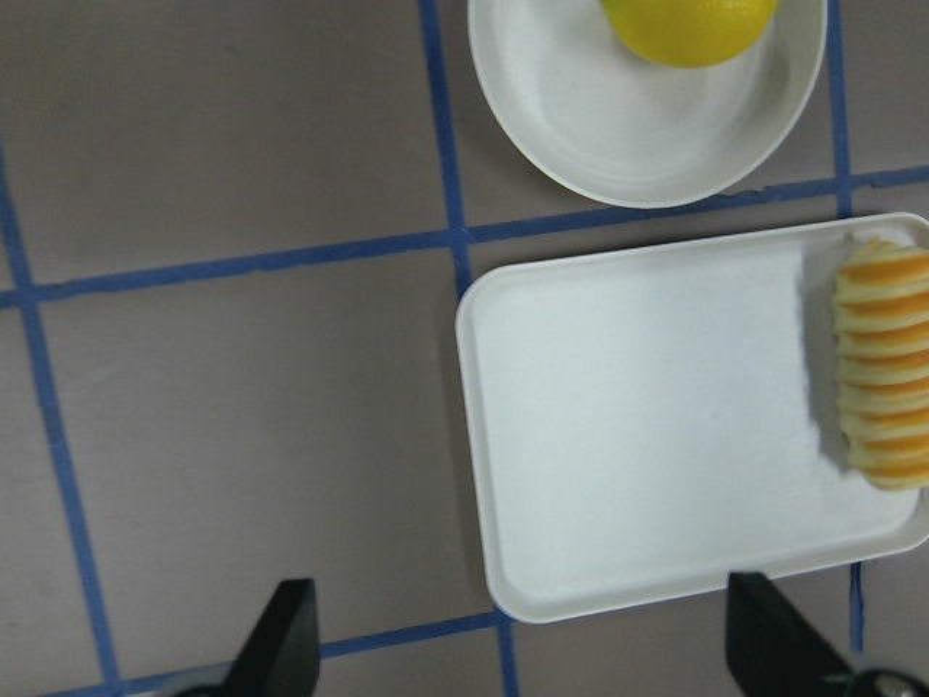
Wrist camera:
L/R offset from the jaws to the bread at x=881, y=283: Right: 22 centimeters.
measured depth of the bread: 38 centimeters.
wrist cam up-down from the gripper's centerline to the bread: Up: 7 centimeters.
